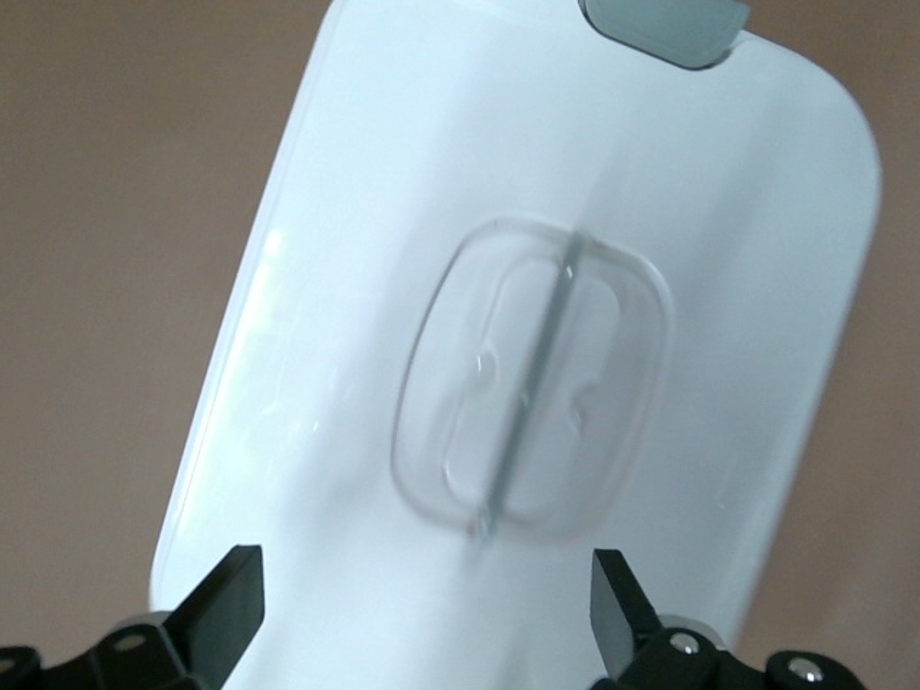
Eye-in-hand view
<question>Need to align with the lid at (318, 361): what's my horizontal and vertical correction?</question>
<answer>Left by 5.1 cm; up by 5.2 cm.</answer>
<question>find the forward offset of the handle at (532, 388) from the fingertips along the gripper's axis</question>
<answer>Approx. 8.5 cm.</answer>
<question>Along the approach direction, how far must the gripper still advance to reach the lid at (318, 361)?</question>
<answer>Approx. 7.4 cm.</answer>
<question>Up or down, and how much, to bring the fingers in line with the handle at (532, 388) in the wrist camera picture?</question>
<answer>Up by 3.8 cm.</answer>
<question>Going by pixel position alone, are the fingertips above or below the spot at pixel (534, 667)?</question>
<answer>Above.</answer>
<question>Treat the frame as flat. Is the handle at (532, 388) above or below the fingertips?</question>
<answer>Above.</answer>
